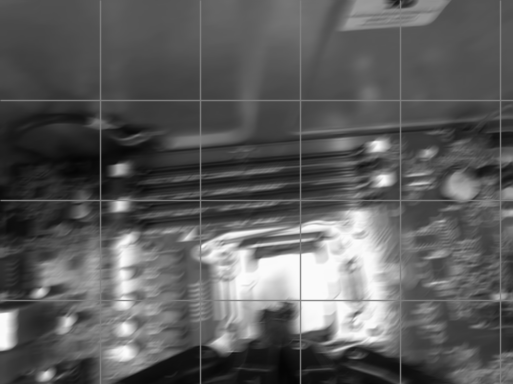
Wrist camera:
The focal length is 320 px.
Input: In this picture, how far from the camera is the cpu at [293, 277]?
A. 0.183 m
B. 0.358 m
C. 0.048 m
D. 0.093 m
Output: A.
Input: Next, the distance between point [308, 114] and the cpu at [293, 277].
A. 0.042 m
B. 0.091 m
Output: B.
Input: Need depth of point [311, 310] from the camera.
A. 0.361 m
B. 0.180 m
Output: B.
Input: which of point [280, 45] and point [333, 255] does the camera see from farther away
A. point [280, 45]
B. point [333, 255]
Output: B.
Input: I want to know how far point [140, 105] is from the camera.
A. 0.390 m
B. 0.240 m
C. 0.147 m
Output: C.
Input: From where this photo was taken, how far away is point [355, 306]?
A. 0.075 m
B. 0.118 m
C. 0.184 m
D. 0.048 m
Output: C.
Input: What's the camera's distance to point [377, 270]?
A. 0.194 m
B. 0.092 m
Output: A.
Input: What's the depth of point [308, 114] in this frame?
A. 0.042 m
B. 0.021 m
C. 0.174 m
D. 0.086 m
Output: C.
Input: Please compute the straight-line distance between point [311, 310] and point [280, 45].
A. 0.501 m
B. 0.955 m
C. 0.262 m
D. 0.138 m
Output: D.
